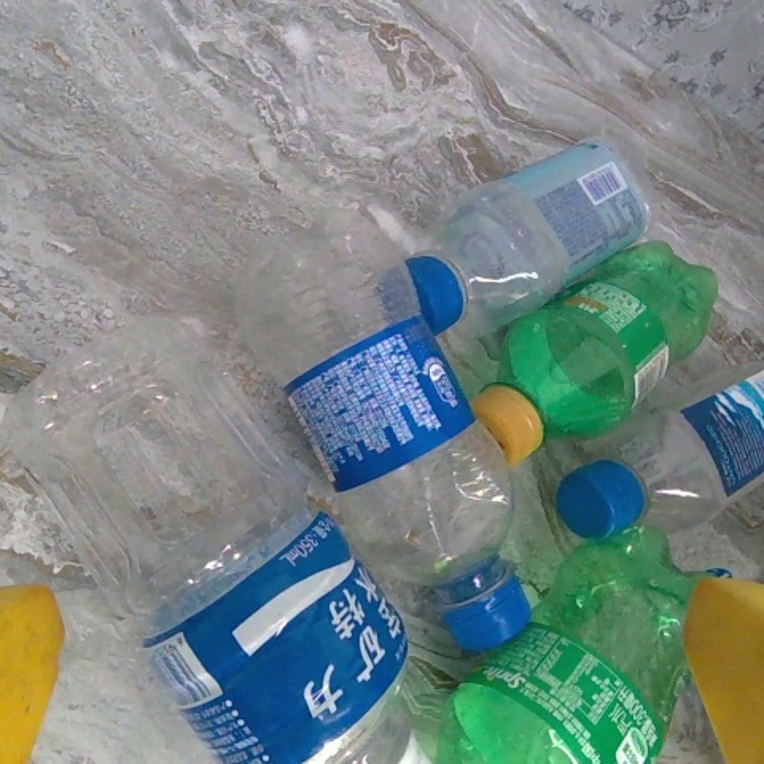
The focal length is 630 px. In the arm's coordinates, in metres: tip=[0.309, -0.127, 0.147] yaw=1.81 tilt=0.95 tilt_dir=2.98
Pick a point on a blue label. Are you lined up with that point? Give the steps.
Blue label: at (292, 656)
Where the gripper would land if it went straight down: (231, 630)
Gap right in the image ≈ 0.015 m
Gap up in the image ≈ -0.006 m
Image right, in the arm's axes = (cos(yaw), sin(yaw)) = (cos(1.81), sin(1.81)) = (-0.237, 0.972)
Image up, in the arm's axes = (-sin(yaw), cos(yaw)) = (-0.972, -0.237)
Move = gap right × image right + gap up × image up = 0.015 × (-0.237, 0.972) + (-0.006) × (-0.972, -0.237) = (0.002, 0.016) m
New position = tip + move = (0.309, -0.127) + (0.002, 0.016) = (0.311, -0.111) m
Length of the move = √(0.002² + 0.016²) = 0.016 m
Lined up (within 0.02 m)? 0.016 < 0.02, so yes
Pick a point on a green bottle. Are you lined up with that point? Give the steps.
Green bottle: at (581, 358)
Where the gripper would land if it went straight down: (231, 630)
Gap right in the image ≈ 0.134 m
Gap up in the image ≈ 0.102 m
Image right, in the arm's axes = (cos(yaw), sin(yaw)) = (cos(1.81), sin(1.81)) = (-0.237, 0.972)
Image up, in the arm's axes = (-sin(yaw), cos(yaw)) = (-0.972, -0.237)
Move = gap right × image right + gap up × image up = 0.134 × (-0.237, 0.972) + 0.102 × (-0.972, -0.237) = (-0.131, 0.106) m
New position = tip + move = (0.309, -0.127) + (-0.131, 0.106) = (0.178, -0.021) m
Length of the move = √((-0.131)² + 0.106²) = 0.169 m
Lined up (within 0.02 m)? 0.169 ≥ 0.02, so no
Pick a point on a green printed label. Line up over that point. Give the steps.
Green printed label: at (564, 683)
Where the gripper would land if it went straight down: (231, 630)
Gap right in the image ≈ 0.110 m
Gap up in the image ≈ -0.014 m
Image right, in the arm's axes = (cos(yaw), sin(yaw)) = (cos(1.81), sin(1.81)) = (-0.237, 0.972)
Image up, in the arm's axes = (-sin(yaw), cos(yaw)) = (-0.972, -0.237)
Move = gap right × image right + gap up × image up = 0.110 × (-0.237, 0.972) + (-0.014) × (-0.972, -0.237) = (-0.012, 0.110) m
New position = tip + move = (0.309, -0.127) + (-0.012, 0.110) = (0.297, -0.017) m
Length of the move = √((-0.012)² + 0.110²) = 0.111 m
Lined up before moving (within 0.02 m)? 0.111 ≥ 0.02, so no
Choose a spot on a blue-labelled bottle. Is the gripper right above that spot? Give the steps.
Blue-labelled bottle: at (333, 325)
Where the gripper would land if it went straight down: (231, 630)
Gap right in the image ≈ 0.026 m
Gap up in the image ≈ 0.090 m
Image right, in the arm's axes = (cos(yaw), sin(yaw)) = (cos(1.81), sin(1.81)) = (-0.237, 0.972)
Image up, in the arm's axes = (-sin(yaw), cos(yaw)) = (-0.972, -0.237)
Move = gap right × image right + gap up × image up = 0.026 × (-0.237, 0.972) + 0.090 × (-0.972, -0.237) = (-0.094, 0.004) m
New position = tip + move = (0.309, -0.127) + (-0.094, 0.004) = (0.215, -0.123) m
Length of the move = √((-0.094)² + 0.004²) = 0.094 m
Lined up (within 0.02 m)? 0.094 ≥ 0.02, so no
